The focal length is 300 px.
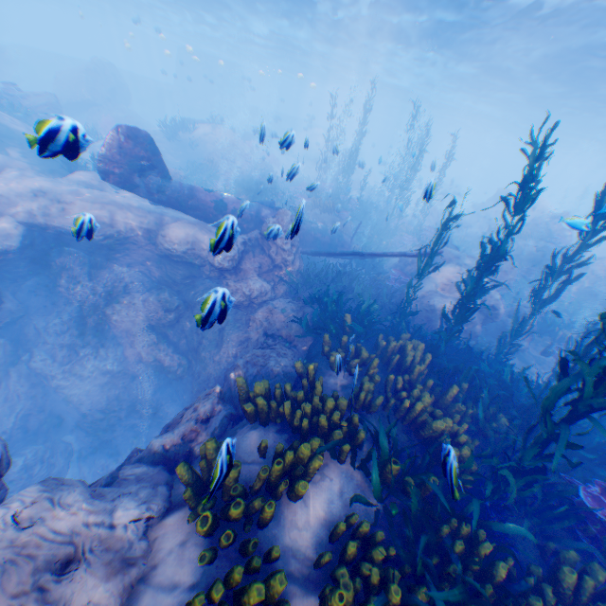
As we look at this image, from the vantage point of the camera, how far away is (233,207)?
1141cm

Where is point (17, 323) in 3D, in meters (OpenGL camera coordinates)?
(-10.55, -0.75, -11.20)

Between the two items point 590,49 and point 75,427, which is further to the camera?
point 590,49

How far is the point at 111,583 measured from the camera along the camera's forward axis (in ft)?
9.69

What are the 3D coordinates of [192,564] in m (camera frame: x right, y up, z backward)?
(-1.17, -2.77, -3.21)

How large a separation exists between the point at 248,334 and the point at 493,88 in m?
33.6

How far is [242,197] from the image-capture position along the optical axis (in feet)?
47.1

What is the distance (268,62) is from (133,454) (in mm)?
57455

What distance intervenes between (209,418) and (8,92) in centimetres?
2579

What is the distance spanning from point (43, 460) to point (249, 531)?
12341 mm

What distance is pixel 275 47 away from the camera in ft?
120

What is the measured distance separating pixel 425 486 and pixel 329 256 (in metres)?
8.77

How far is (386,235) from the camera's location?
68.0 ft

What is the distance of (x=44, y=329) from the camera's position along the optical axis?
1117 cm

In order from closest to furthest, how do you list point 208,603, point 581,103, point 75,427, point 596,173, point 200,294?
point 208,603, point 200,294, point 75,427, point 581,103, point 596,173

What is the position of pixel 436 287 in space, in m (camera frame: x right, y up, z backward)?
(4.85, 0.57, -10.98)

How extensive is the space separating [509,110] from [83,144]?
43.7 metres

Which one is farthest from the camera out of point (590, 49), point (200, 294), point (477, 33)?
point (477, 33)

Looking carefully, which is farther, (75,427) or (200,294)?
(75,427)

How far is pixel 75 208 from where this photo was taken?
10.6 metres

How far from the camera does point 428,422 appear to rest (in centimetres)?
516

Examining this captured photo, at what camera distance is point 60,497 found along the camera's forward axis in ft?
11.1

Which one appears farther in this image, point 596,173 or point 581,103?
point 596,173
